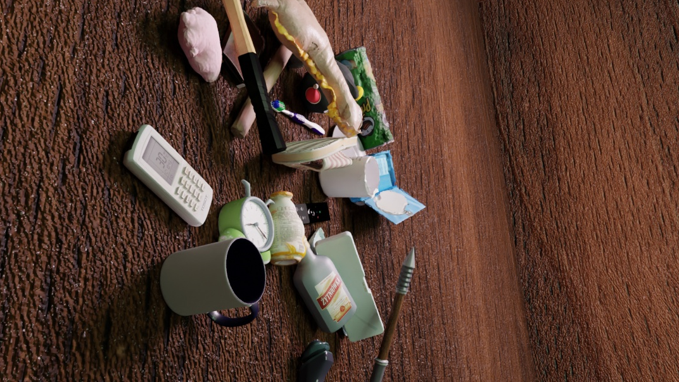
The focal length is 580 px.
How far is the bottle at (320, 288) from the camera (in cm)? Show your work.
Edges: (306, 244), (349, 319)
Physical size ≈ 14.0 cm
Size in the image = sqrt((349 - 306)^2 + (319 - 244)^2) = 86 px
Distance = focal length * physical size / size in the image = 580 * 14.0 / 86 = 94.4 cm
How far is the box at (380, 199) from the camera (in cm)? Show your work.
Edges: (356, 158), (395, 224)
Physical size ≈ 14.3 cm
Size in the image = sqrt((395 - 356)^2 + (224 - 158)^2) = 77 px
Distance = focal length * physical size / size in the image = 580 * 14.3 / 77 = 107.7 cm
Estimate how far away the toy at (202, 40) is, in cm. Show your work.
Edges: (193, 7), (209, 82)
Physical size ≈ 10.5 cm
Size in the image = sqrt((209 - 193)^2 + (82 - 7)^2) = 77 px
Distance = focal length * physical size / size in the image = 580 * 10.5 / 77 = 79.1 cm
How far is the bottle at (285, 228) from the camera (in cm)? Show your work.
Edges: (285, 191), (288, 265)
Physical size ≈ 11.3 cm
Size in the image = sqrt((288 - 285)^2 + (265 - 191)^2) = 74 px
Distance = focal length * physical size / size in the image = 580 * 11.3 / 74 = 88.6 cm
